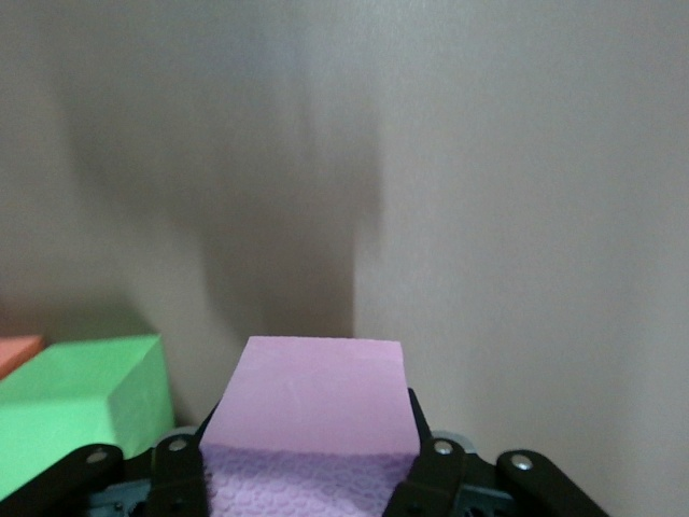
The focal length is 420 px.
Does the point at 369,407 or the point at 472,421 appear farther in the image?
the point at 472,421

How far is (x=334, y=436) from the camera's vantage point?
0.117 metres

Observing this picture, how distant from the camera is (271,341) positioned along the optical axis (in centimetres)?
17.0

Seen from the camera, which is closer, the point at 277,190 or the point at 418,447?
the point at 418,447

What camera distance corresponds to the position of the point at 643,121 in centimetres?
21.1

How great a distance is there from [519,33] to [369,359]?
0.167 meters

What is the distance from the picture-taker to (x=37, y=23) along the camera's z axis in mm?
186

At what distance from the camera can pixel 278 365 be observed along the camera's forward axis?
0.501 ft

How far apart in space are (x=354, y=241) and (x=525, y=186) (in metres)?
0.094

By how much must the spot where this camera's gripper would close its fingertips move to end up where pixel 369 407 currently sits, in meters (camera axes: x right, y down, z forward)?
(0.017, -0.017, -0.034)

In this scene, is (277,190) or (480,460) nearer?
(480,460)

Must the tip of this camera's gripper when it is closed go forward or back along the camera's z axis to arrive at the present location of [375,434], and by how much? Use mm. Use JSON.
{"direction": "back", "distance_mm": 45}

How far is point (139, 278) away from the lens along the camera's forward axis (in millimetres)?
219

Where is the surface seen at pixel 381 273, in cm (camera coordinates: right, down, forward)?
(1.8, 0.5, 22.4)

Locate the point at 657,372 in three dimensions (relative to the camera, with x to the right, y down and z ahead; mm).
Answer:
(187, 66, 250)

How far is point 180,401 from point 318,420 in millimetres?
148

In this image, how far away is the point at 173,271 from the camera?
219mm

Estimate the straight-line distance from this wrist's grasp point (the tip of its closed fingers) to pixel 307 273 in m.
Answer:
0.082

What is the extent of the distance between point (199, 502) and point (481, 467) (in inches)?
2.89

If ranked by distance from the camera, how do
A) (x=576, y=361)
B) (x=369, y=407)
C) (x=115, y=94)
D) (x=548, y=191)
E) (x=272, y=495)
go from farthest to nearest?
(x=576, y=361), (x=548, y=191), (x=115, y=94), (x=369, y=407), (x=272, y=495)

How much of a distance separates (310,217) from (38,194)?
0.443ft

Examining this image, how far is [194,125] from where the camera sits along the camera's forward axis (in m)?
0.200

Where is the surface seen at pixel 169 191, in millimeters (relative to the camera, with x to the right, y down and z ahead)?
(-89, -36, 208)

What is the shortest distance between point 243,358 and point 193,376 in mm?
95

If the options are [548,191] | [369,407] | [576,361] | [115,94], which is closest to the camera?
[369,407]

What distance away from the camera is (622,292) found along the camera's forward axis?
0.770 feet

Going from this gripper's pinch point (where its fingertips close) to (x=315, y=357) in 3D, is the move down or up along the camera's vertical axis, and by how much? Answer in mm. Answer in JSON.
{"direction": "up", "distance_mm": 26}
